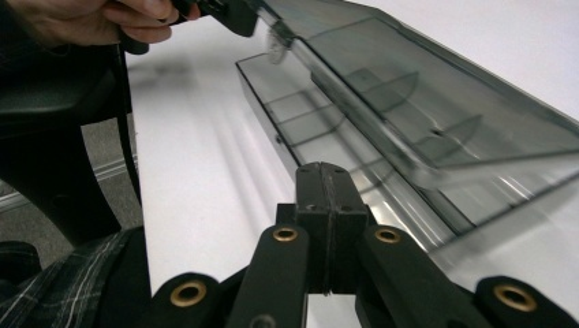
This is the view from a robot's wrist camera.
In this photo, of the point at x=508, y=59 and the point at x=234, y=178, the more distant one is the point at x=508, y=59.
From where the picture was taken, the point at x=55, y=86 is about 25.5 centimetres away.
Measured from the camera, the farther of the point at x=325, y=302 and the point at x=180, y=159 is the point at x=180, y=159.
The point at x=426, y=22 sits 32.8 centimetres from the camera.
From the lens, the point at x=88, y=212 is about 37.3 centimetres away.
